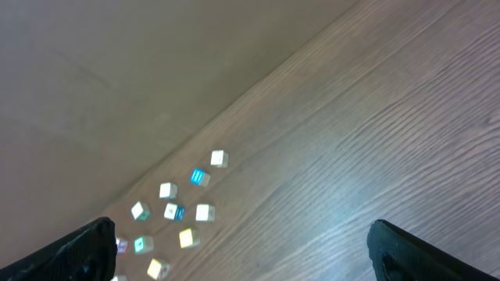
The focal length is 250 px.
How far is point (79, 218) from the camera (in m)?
0.718
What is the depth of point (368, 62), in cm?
53.6
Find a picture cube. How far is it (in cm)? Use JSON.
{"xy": [205, 210], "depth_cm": 54.8}
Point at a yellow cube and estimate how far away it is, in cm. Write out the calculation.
Location: (188, 235)
Endpoints: (179, 239), (199, 236)
Span in the image = sqrt((199 - 179)^2 + (239 - 236)^2) = 20 px
True span: about 4.1 cm
Depth = focal length * true span / span in the image = 250 * 4.1 / 20 = 51.2 cm
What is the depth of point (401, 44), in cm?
51.8
